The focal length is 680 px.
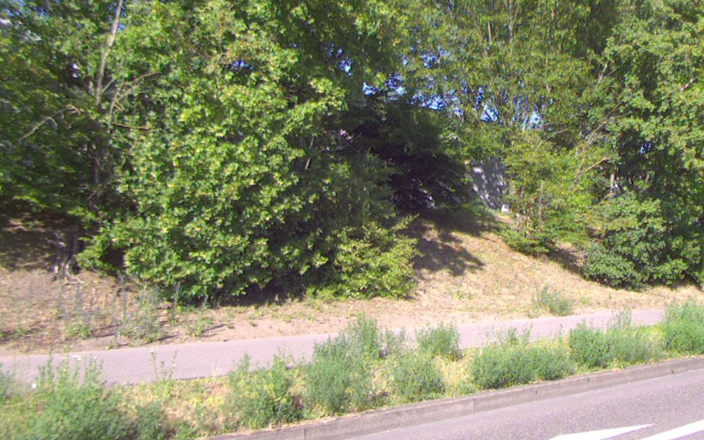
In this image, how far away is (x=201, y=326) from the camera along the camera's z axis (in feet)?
32.1

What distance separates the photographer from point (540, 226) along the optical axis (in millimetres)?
18264

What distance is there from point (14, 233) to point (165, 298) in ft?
9.42

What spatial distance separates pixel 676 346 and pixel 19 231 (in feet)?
34.3

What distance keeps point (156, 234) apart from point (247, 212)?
4.52 ft

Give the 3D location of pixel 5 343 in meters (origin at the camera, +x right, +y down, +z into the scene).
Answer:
(-4.10, 1.42, 8.40)

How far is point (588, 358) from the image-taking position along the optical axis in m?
8.41

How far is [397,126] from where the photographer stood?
17.1m

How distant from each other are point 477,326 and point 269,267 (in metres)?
3.66

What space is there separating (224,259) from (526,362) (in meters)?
5.11

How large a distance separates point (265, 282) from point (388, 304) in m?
2.30

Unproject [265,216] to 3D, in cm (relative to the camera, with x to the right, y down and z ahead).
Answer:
(-133, -4, 1070)

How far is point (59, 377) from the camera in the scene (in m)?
6.85

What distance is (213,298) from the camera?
1110cm

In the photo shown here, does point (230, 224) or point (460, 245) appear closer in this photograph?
point (230, 224)

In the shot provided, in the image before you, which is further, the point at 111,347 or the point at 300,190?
the point at 300,190

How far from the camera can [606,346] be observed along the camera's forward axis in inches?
332

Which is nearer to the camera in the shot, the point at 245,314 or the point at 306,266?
the point at 245,314

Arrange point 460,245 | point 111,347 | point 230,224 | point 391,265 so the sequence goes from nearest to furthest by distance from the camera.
1. point 111,347
2. point 230,224
3. point 391,265
4. point 460,245

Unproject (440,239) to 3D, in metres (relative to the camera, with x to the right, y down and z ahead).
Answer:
(2.24, 0.48, 17.11)

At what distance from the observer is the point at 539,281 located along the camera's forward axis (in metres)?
16.3

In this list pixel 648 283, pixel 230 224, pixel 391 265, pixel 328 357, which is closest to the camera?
pixel 328 357

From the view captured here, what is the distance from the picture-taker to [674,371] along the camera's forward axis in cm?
915
